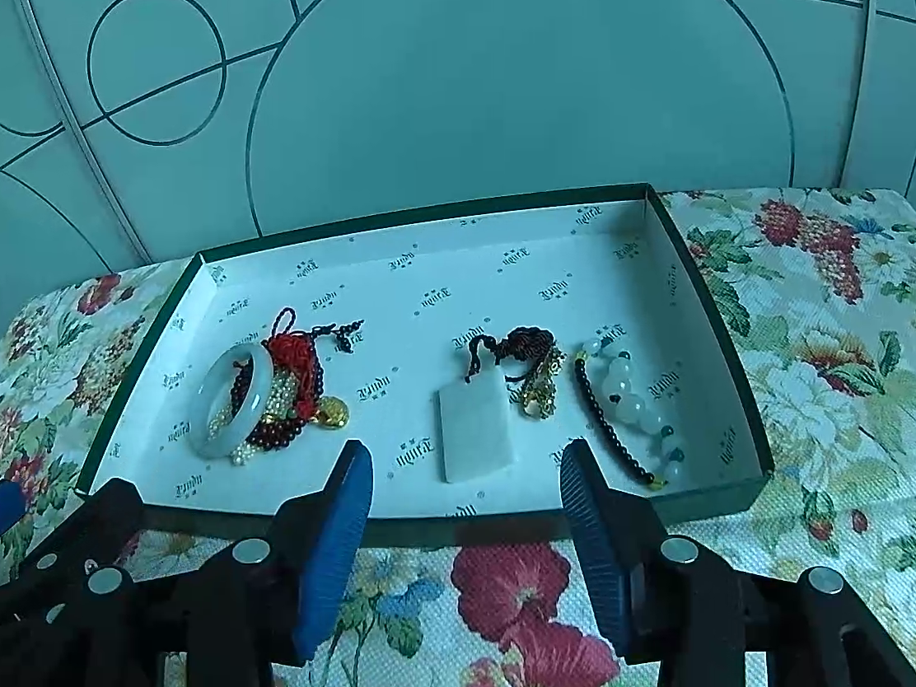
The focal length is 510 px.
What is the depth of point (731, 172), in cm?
39.4
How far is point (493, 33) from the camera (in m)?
0.326
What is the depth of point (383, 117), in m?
0.375
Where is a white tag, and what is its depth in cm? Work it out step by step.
Pixel: (474, 412)
Endpoints: (440, 423), (508, 417)
Size in pixels = √((508 − 440)² + (423 − 417)²) = 68 px
True size ≈ 3.3 cm
Depth = focal length × true size / size in pixels = 510 × 3.3 / 68 = 24.8 cm
